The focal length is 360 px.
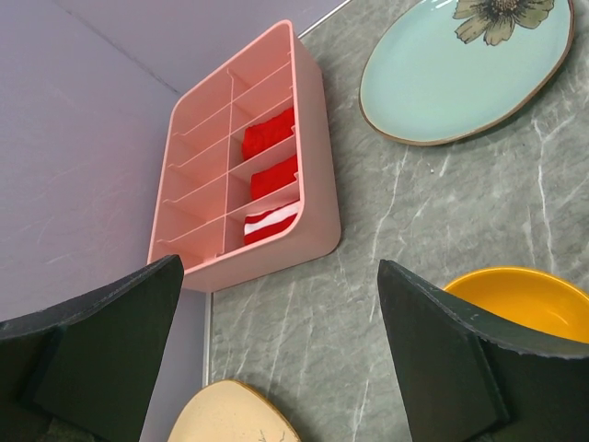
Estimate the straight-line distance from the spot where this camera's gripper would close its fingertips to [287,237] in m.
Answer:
0.172

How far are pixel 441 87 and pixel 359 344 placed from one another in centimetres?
26.7

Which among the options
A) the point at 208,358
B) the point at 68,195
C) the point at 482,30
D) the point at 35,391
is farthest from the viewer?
the point at 208,358

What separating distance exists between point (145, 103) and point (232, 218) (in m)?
0.306

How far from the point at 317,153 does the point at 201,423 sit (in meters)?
0.314

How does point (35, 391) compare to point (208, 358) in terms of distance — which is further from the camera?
point (208, 358)

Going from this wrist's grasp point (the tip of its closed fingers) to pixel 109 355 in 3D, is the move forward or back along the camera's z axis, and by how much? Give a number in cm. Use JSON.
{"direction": "back", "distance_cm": 5.6}

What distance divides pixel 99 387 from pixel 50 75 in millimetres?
508

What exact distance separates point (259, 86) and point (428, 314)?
428 mm

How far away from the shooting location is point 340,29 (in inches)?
20.28

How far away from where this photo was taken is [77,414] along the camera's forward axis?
8.0 centimetres

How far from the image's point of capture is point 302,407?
0.338m

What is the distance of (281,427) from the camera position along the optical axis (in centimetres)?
31.9

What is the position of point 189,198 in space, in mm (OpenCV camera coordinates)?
(-137, -33, 475)

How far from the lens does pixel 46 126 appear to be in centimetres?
42.9

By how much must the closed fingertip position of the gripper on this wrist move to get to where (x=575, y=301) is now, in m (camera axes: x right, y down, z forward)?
(0.167, 0.027, 0.054)

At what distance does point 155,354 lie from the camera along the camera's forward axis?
12.3cm

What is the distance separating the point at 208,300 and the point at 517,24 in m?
0.461

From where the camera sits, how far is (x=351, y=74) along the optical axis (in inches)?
18.37

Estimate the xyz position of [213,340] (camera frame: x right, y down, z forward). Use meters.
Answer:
(-0.098, 0.144, 0.444)

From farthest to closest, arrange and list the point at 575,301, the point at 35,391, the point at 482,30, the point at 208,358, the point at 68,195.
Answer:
the point at 208,358 → the point at 68,195 → the point at 482,30 → the point at 575,301 → the point at 35,391

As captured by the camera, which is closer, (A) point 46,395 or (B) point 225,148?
(A) point 46,395

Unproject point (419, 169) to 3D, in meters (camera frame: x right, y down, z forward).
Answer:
(0.124, -0.053, 0.354)

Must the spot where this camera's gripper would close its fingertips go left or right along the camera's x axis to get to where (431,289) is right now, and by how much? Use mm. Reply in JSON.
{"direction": "right", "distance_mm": 47}

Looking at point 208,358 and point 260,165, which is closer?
point 260,165

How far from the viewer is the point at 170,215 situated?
0.481m

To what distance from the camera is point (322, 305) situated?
0.366 metres
